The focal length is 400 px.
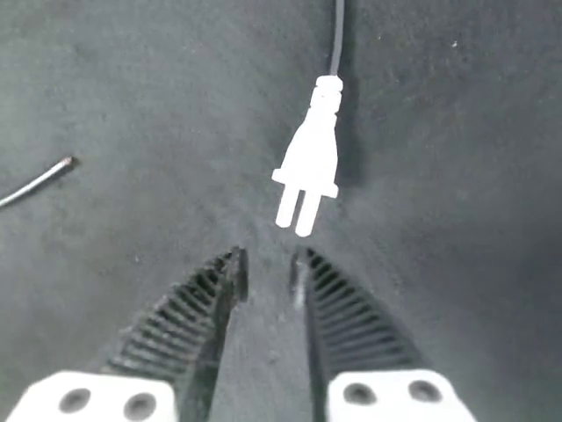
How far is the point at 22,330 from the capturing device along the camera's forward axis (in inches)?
6.89

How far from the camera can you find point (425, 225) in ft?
0.475

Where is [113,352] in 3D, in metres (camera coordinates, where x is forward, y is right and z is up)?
(0.083, -0.034, -0.031)

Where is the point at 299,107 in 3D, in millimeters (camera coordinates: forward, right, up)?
(139, 8, 34)

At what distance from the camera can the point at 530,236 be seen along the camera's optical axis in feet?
0.462

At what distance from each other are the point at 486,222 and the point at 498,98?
0.043 meters

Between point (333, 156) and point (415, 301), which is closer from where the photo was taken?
point (333, 156)

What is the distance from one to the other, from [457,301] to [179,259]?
10.8 centimetres

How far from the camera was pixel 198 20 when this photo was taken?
0.134m

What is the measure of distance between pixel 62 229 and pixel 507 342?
0.179 m

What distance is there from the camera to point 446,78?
13.1 cm

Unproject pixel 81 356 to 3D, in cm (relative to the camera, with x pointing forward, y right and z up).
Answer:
(17.5, -8.5, -6.6)

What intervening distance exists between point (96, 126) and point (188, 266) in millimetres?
64

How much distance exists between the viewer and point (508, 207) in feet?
0.459

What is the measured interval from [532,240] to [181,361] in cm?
12.6

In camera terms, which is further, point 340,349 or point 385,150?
point 385,150

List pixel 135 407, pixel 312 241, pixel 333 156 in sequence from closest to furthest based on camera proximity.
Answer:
pixel 135 407
pixel 333 156
pixel 312 241

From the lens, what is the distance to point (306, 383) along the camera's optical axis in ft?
0.547

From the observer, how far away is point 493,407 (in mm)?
160

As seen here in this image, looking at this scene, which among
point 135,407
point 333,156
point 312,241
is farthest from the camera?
point 312,241

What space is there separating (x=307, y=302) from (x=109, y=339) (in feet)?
0.352

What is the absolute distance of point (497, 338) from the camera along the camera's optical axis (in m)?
0.152
